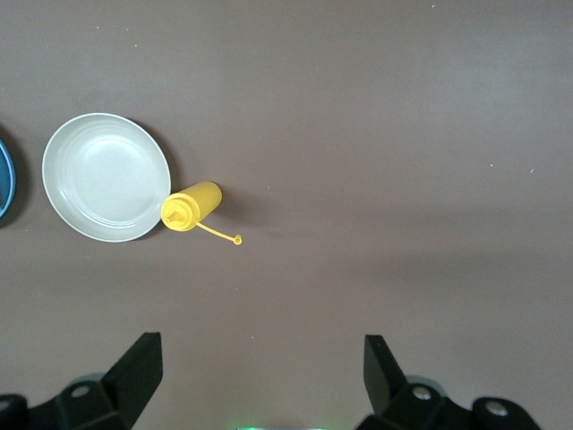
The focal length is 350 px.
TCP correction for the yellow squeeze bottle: 106 mm left / 42 mm up
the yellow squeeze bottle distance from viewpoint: 400 mm
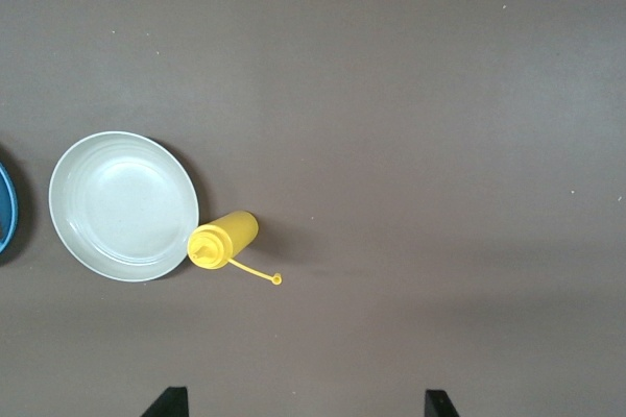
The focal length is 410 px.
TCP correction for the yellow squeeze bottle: 106 mm left / 42 mm up
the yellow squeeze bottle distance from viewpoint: 399 mm
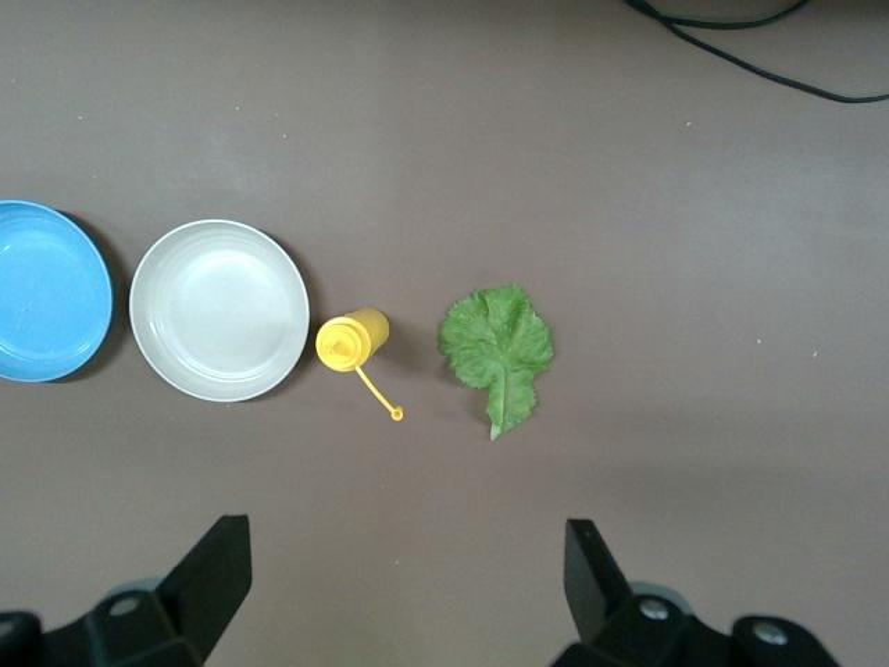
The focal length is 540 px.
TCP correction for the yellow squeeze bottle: 70 mm left / 22 mm up
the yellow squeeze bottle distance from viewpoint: 450 mm
